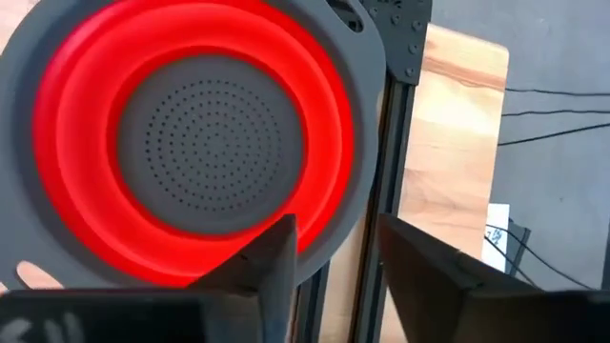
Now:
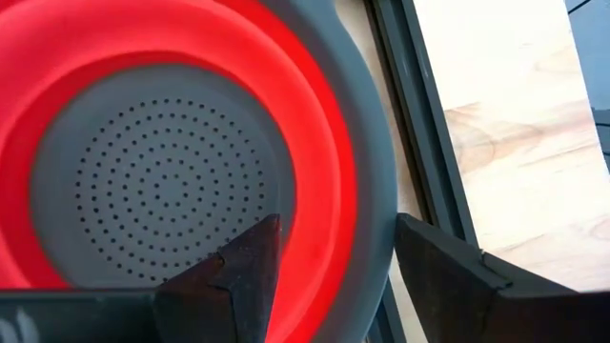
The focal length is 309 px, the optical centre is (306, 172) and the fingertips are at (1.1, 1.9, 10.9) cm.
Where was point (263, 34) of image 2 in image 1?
[317, 66]
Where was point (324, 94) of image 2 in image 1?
[345, 128]
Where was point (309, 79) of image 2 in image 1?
[339, 110]
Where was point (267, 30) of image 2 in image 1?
[321, 66]
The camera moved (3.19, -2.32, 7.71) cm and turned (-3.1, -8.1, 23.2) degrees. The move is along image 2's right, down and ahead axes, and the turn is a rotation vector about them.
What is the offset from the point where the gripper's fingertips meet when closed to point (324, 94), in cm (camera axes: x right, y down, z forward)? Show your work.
In image 1: (345, 128)
Lens distortion: small
Without the rotation = (345, 128) rotated by (3.1, 8.1, -23.2) degrees = (365, 89)
Shift in x = 365 - 324 = 41 px
Pixels from centre = 365 - 306 = 59 px
Depth = (focal length × move right - pixels from centre × move ahead) / shift = (309 × 3.19 - 59 × 7.71) / 41 = (985.71 - 454.89) / 41 = 530.82 / 41 = 12.9 cm
Right of the camera = (x - centre x) × depth / focal length = (324 - 306) × 12.9 / 309 = 0.8 cm
Down from the camera = (y - centre y) × depth / focal length = (94 - 172) × 12.9 / 309 = -3.3 cm
Offset = (right, down, depth) - fingertips = (0.8, -3.3, 12.9) - (1.1, 1.9, 10.9) = (-0.3, -5.2, 2.0) cm
Between the fingers? no
